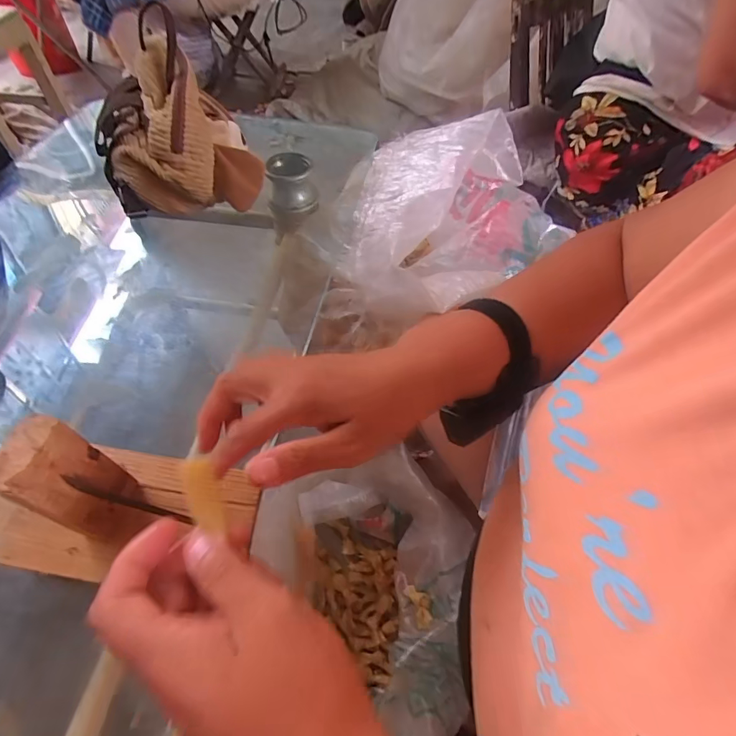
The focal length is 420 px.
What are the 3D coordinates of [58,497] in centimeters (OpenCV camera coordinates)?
(-17.3, 7.2, 23.7)

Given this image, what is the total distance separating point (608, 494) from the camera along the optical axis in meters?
0.203

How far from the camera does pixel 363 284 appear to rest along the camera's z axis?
0.503 meters

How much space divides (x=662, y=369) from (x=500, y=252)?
31.3 centimetres

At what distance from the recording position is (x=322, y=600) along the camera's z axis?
668 mm

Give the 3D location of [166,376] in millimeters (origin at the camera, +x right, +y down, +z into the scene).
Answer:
(-188, 8, 395)

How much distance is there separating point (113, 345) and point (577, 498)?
413mm

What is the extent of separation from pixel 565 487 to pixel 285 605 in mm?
150

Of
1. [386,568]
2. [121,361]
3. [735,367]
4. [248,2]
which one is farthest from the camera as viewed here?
[248,2]

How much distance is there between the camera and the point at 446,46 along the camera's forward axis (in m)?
1.299

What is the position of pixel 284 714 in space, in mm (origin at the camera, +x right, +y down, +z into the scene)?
(-31, 128, 156)

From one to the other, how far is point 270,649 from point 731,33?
834 mm

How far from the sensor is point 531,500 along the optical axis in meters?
0.244

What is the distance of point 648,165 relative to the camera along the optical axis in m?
0.732

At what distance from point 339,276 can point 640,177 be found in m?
0.602

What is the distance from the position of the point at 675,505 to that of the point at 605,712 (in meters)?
0.086

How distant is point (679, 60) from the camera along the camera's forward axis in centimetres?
64.7

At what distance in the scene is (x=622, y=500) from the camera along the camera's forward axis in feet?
0.644

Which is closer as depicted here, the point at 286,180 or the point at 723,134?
the point at 286,180

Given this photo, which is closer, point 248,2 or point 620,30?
point 620,30

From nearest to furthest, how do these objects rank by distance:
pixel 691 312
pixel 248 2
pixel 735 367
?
pixel 735 367 < pixel 691 312 < pixel 248 2

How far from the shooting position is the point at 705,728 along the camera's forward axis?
14.2 centimetres
